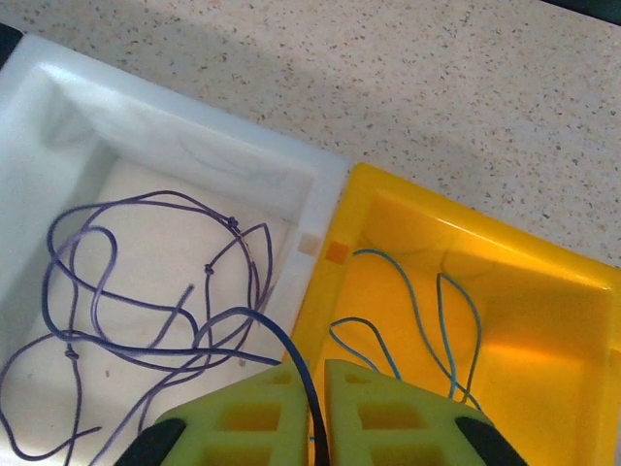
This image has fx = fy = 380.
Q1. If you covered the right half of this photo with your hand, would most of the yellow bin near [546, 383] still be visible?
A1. no

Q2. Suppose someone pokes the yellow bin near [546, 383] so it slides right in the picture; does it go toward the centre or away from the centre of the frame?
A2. away from the centre

